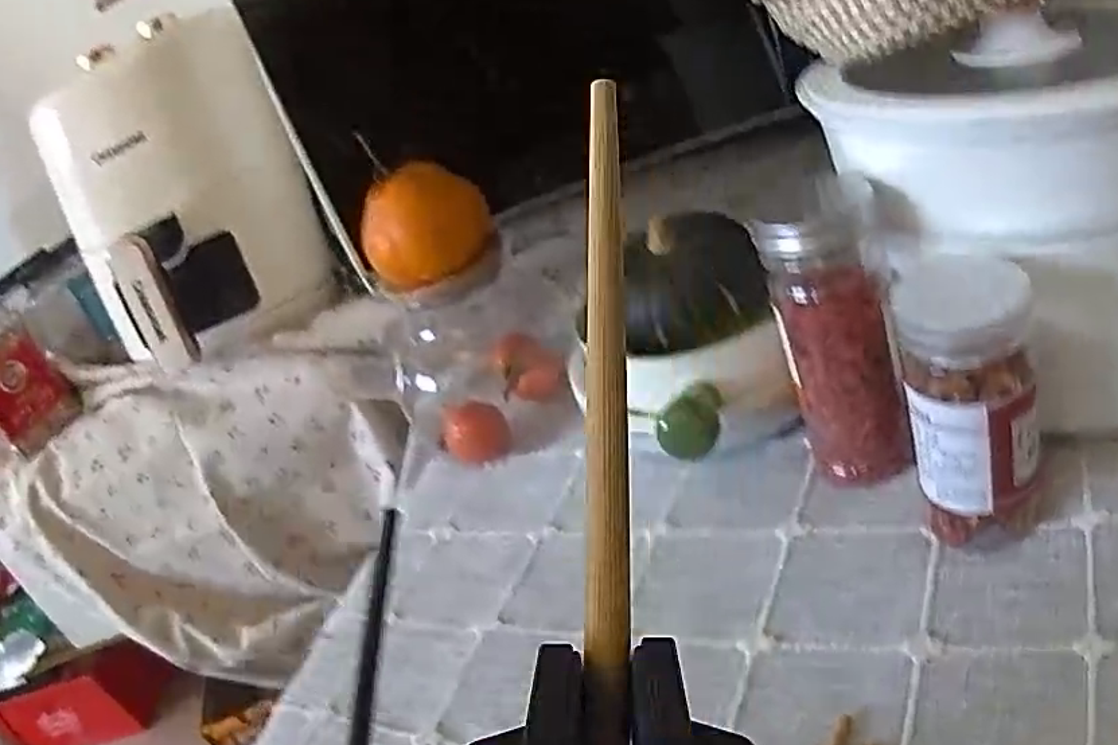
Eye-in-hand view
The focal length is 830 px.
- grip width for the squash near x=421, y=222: 3.1 in
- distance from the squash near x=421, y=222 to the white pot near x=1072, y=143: 13.6 in
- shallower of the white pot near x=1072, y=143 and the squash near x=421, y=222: The white pot
